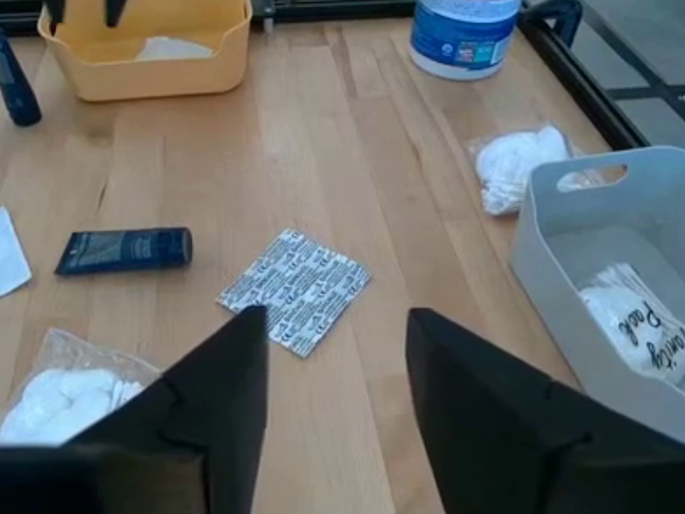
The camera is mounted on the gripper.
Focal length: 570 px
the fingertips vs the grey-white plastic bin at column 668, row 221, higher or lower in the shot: Lower
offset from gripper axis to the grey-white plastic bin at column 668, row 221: Right: 285 millimetres, down: 88 millimetres
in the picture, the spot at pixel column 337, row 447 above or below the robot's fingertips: Below
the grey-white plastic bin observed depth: 442 millimetres
